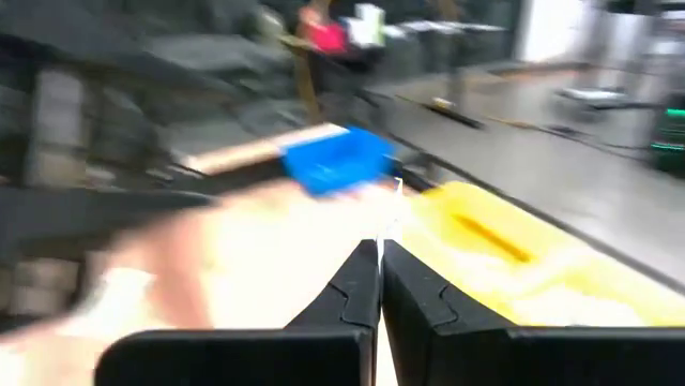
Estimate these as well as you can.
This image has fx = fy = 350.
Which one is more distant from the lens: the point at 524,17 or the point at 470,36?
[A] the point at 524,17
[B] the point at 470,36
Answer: A
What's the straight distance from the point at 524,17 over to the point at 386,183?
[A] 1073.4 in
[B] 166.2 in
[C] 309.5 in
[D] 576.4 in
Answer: B
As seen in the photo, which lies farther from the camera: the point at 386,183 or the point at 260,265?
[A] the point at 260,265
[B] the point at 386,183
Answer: B
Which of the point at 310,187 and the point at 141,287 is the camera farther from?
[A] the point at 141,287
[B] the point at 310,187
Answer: B
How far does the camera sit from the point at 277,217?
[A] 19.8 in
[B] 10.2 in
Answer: A
